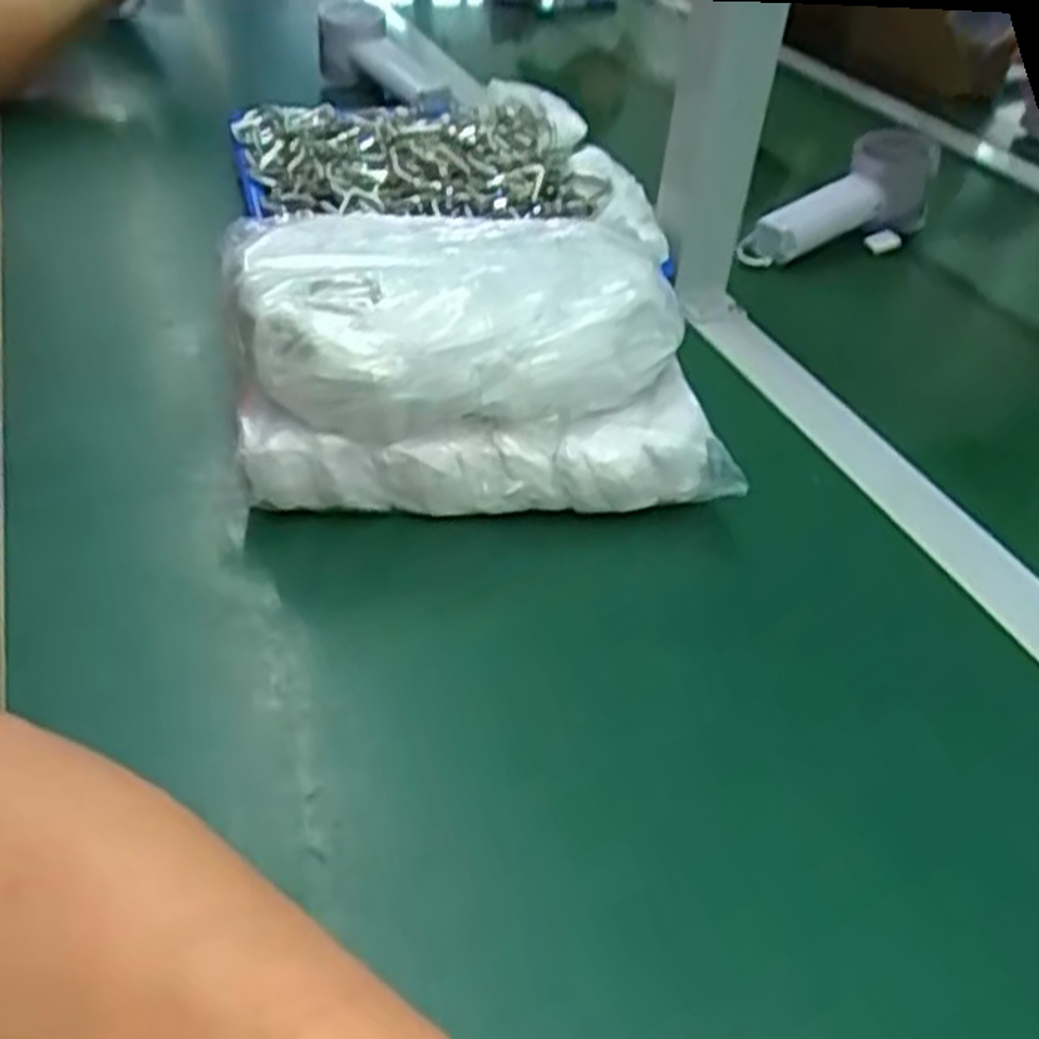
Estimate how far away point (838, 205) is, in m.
0.703
